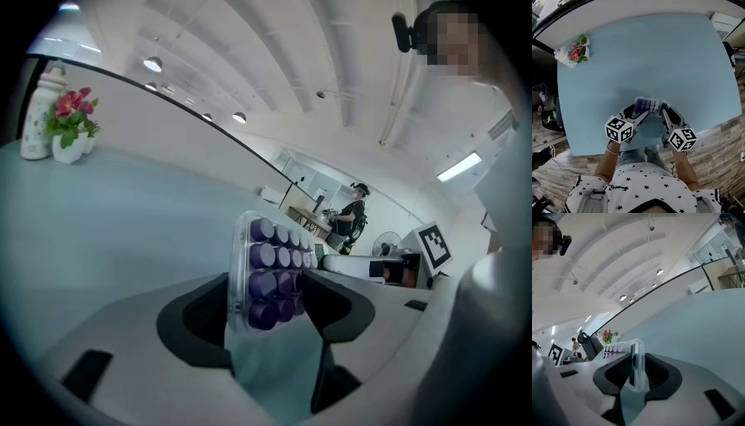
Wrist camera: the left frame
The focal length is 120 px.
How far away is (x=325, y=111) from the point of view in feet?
9.84

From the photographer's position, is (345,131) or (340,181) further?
(340,181)

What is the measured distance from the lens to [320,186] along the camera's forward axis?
5.02 meters

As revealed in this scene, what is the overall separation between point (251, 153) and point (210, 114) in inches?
273.44

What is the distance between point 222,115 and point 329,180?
6.40 m

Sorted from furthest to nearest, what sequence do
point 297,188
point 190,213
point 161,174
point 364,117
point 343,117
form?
point 343,117, point 364,117, point 297,188, point 161,174, point 190,213

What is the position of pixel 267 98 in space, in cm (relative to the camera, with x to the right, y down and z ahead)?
(1.7, -403.6, 361.5)

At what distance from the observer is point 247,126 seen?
4918 millimetres

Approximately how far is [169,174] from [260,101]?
5.34 metres

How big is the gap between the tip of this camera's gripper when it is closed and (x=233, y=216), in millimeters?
287

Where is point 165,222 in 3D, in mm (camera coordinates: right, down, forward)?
(-179, 21, 188)

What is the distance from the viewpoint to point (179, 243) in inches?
6.74

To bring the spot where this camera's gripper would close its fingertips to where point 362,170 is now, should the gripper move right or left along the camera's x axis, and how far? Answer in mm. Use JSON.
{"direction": "right", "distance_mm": 2547}

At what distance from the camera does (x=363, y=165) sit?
2.77 metres

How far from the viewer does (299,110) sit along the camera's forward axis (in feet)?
11.66

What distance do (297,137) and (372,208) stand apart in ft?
10.25

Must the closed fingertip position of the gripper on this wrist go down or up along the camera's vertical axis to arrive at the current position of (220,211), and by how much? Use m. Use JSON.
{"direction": "up", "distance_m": 0.051}

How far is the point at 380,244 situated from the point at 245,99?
6.74m

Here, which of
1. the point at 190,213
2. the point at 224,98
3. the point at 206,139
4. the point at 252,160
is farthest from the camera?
the point at 224,98

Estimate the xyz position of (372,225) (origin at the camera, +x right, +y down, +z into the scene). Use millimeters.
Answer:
(2711, 362, 2676)

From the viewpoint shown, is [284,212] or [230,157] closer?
[230,157]

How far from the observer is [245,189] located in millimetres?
844

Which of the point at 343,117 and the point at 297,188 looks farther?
the point at 343,117

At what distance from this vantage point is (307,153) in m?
3.59

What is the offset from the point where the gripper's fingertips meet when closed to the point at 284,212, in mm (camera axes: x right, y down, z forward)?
(219, -34, 1463)

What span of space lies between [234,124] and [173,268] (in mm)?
6943

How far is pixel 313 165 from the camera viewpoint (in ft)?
16.44
